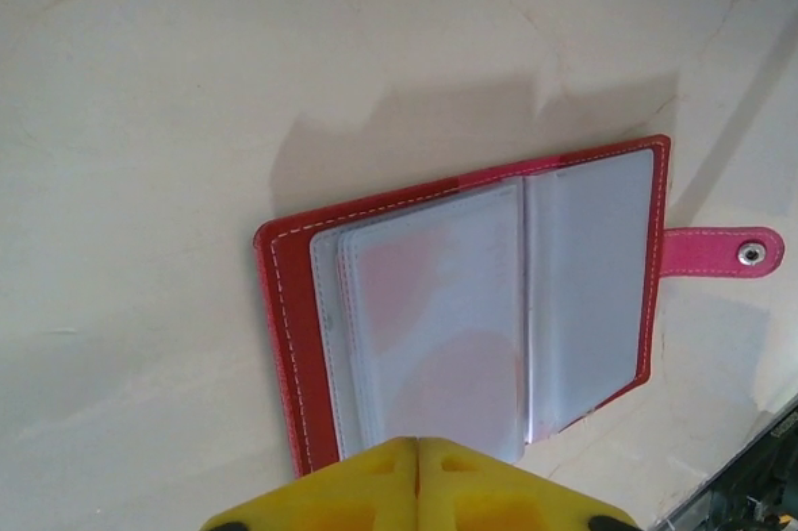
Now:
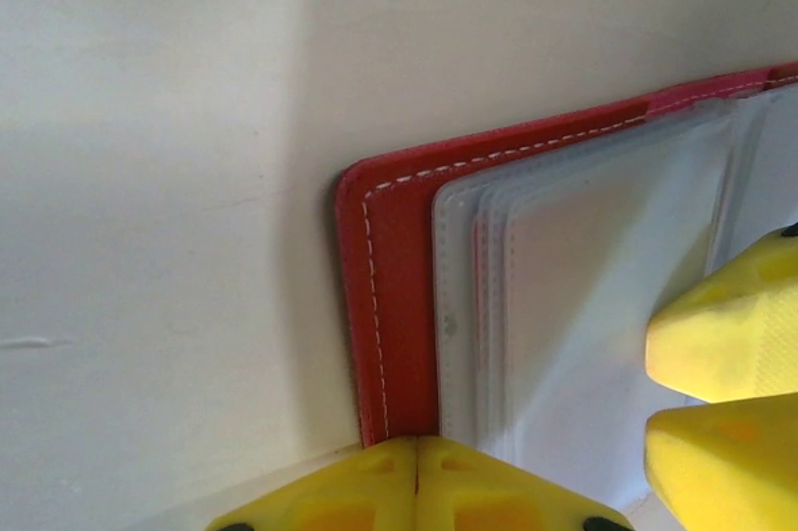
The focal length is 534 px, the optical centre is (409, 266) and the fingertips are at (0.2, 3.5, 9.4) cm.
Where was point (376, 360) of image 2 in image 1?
[288, 350]
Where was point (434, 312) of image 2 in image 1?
[318, 315]
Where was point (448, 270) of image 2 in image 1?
[322, 287]
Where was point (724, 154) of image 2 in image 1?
[517, 210]
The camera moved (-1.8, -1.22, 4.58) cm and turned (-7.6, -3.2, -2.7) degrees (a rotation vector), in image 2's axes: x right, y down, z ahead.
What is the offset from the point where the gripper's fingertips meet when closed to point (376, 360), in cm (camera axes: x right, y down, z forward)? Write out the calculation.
Same point in image 1: (288, 350)
Lens distortion: small
Corrected for the turn = (288, 350) rotated by (7.6, 3.2, 2.7) degrees = (318, 273)
Parallax in y = 273 - 360 = -87 px
Pixels from centre = 273 - 266 = 7 px
Depth = (focal length × move down - pixels from centre × move ahead) / parallax = (534 × (-1.22) - 7 × 4.58) / (-87) = (-651.48 - 32.06) / (-87) = -683.54 / (-87) = 7.9 cm
Right of the camera = (x - centre x) × depth / focal length = (376 - 409) × 7.9 / 534 = -0.5 cm
Down from the camera = (y - centre y) × depth / focal length = (360 - 266) × 7.9 / 534 = 1.4 cm
Offset = (right, down, depth) - fingertips = (-0.5, 1.4, 7.9) - (0.2, 3.5, 9.4) = (-0.7, -2.1, -1.5) cm
Is that point where the fingertips would close? no
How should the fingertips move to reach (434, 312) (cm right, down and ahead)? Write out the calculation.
Same point in image 1: (318, 315)
Lens distortion: small
Corrected for the turn = (318, 315) rotated by (7.6, 3.2, 2.7) degrees = (348, 240)
Parallax in x = 348 - 434 = -86 px
Pixels from centre = 348 - 409 = -61 px
Depth = (focal length × move right - pixels from centre × move ahead) / parallax = (534 × (-1.8) - (-61) × 4.58) / (-86) = (-961.2 - (-279.38)) / (-86) = -681.82 / (-86) = 7.9 cm
Right of the camera = (x - centre x) × depth / focal length = (434 - 409) × 7.9 / 534 = 0.4 cm
Down from the camera = (y - centre y) × depth / focal length = (312 - 266) × 7.9 / 534 = 0.7 cm
Offset = (right, down, depth) - fingertips = (0.4, 0.7, 7.9) - (0.2, 3.5, 9.4) = (0.2, -2.8, -1.5) cm
Is that point where the fingertips would close? no
